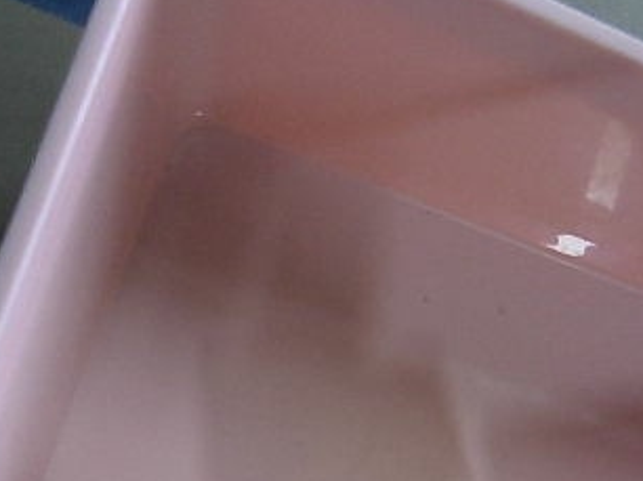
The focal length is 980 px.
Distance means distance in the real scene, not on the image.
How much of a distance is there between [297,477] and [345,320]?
0.04 m

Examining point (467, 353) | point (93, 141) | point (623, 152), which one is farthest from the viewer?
point (467, 353)

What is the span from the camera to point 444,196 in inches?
9.78

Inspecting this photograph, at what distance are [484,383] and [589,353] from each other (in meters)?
0.03

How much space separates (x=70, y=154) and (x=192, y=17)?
5.8 centimetres

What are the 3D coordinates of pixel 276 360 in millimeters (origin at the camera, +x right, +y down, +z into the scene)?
(-11, 30, 245)

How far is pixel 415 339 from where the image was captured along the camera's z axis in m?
0.25

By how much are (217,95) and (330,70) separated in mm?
41

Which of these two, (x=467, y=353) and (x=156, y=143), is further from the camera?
(x=467, y=353)

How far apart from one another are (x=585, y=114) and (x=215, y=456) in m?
0.12

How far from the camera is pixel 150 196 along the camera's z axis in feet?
0.80

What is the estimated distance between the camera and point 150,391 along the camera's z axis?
238 mm

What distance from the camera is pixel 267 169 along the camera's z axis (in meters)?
0.25

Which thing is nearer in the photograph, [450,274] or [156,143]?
[156,143]

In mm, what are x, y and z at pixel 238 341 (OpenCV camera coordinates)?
(-21, 25, 244)

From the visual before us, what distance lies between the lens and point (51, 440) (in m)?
0.23

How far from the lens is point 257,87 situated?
224 mm

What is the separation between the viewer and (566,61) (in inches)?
6.72

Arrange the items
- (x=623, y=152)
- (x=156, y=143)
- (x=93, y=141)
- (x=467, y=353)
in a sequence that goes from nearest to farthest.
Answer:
(x=93, y=141) → (x=623, y=152) → (x=156, y=143) → (x=467, y=353)

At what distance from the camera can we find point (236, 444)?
0.24 meters

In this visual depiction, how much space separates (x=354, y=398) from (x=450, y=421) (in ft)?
0.09

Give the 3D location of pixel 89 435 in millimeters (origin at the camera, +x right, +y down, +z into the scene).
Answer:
(-55, 47, 234)

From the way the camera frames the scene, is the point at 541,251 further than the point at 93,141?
Yes
